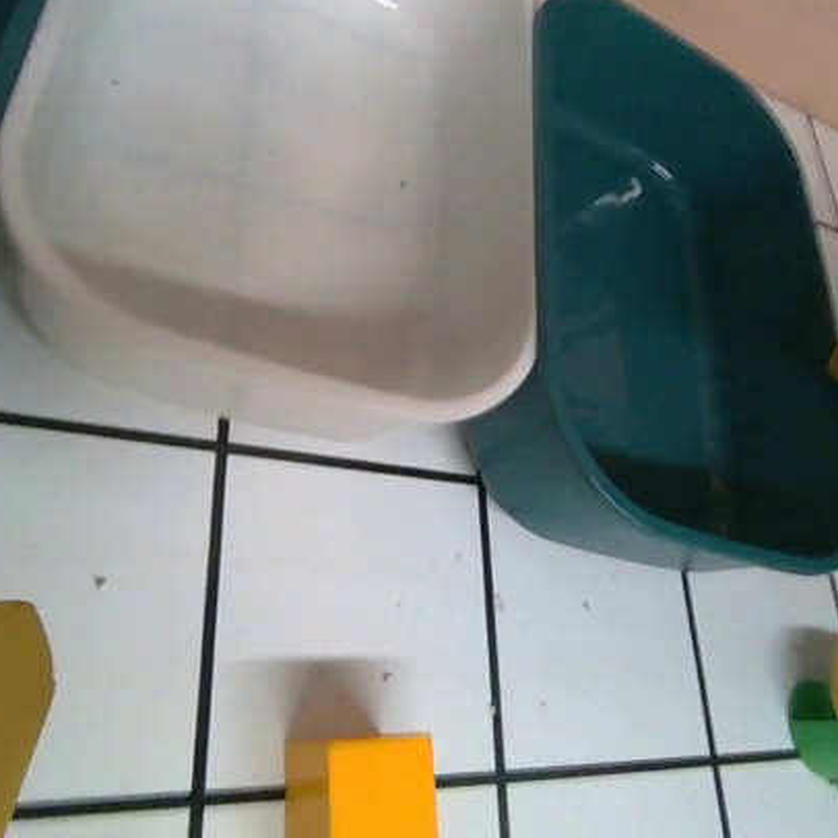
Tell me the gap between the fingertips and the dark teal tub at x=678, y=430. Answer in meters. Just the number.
0.297
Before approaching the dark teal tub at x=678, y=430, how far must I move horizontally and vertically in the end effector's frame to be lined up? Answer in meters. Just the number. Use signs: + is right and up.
0.110, -0.126
